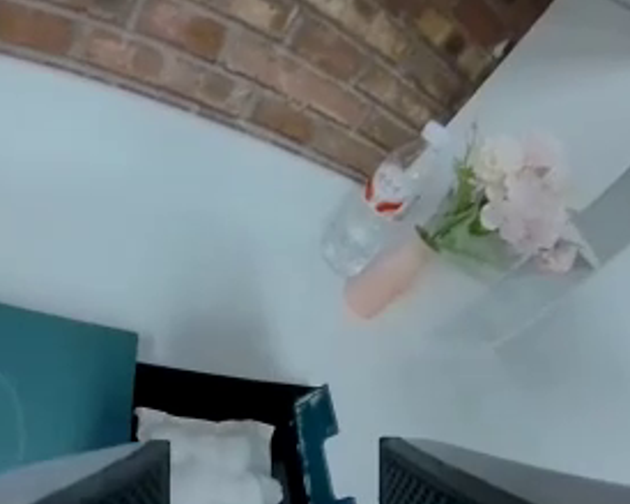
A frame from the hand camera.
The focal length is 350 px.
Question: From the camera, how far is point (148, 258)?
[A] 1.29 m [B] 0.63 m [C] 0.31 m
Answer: C

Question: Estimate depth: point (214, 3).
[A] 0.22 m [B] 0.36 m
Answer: B

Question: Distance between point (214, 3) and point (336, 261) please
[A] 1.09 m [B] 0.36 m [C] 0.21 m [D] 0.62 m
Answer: B

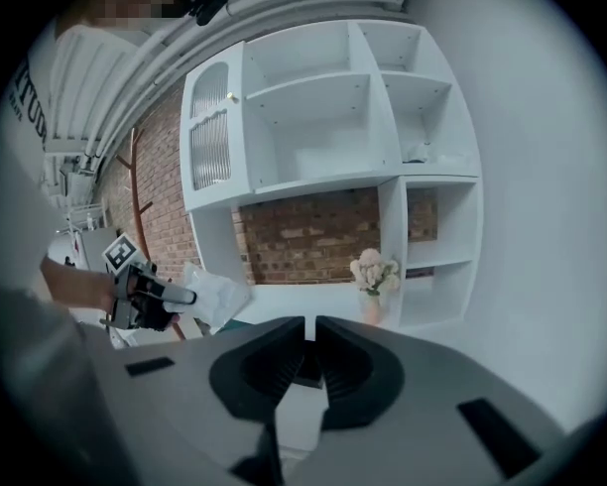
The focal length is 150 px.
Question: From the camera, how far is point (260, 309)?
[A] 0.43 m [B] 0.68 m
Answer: B

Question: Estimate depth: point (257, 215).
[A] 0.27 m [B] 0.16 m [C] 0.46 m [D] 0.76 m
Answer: D

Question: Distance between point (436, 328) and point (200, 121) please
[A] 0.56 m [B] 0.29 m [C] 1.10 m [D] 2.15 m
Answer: C

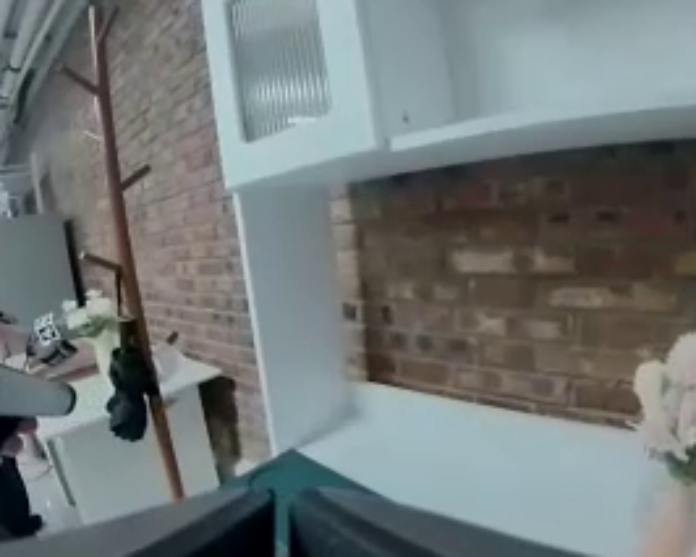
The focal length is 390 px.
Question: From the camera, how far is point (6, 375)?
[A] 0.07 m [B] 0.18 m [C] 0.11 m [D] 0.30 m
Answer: B

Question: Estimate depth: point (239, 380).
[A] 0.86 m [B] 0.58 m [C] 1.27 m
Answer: C

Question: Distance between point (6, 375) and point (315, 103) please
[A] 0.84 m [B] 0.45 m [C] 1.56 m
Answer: B

